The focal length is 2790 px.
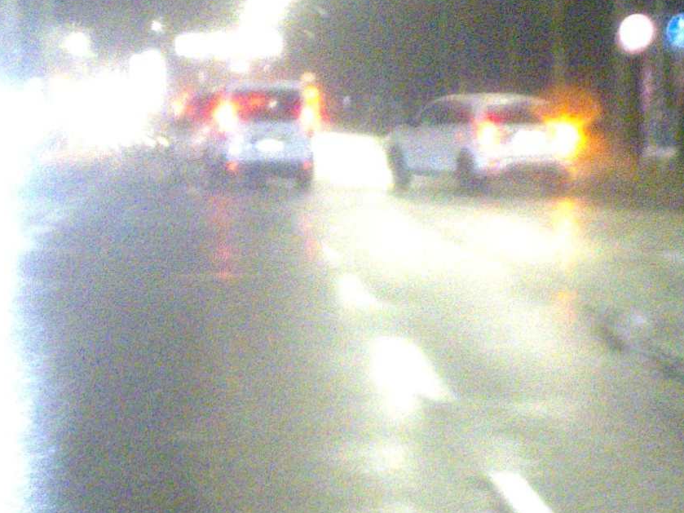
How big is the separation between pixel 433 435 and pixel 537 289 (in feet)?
30.4

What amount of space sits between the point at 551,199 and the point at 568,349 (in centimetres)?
2771

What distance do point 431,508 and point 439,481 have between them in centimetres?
68

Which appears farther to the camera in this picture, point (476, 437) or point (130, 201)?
point (130, 201)

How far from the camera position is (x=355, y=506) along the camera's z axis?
10822mm

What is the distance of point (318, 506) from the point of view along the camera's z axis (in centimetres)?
1087

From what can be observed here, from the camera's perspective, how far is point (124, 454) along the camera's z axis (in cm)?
1215

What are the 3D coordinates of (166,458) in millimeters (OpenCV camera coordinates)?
(-755, 864, 12036)

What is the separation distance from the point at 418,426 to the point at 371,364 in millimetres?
3116

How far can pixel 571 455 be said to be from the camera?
12430 millimetres

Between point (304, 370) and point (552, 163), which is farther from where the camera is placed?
point (552, 163)

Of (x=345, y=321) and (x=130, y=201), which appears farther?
(x=130, y=201)

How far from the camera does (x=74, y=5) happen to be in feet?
148

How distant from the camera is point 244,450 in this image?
41.1 ft

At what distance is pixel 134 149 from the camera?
42.2m

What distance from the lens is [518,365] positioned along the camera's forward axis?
52.4ft

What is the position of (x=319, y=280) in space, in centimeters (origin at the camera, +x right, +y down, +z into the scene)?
(-19, 19, 2298)

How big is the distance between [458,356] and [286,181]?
2958cm

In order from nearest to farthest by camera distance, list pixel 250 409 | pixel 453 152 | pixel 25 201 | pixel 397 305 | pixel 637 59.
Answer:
pixel 250 409 → pixel 397 305 → pixel 25 201 → pixel 453 152 → pixel 637 59

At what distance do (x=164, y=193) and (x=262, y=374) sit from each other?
26.4m

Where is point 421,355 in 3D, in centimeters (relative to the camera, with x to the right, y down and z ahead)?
(48, 60, 1704)

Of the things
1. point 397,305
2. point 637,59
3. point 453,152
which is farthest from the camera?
point 637,59

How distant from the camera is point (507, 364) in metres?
16.3
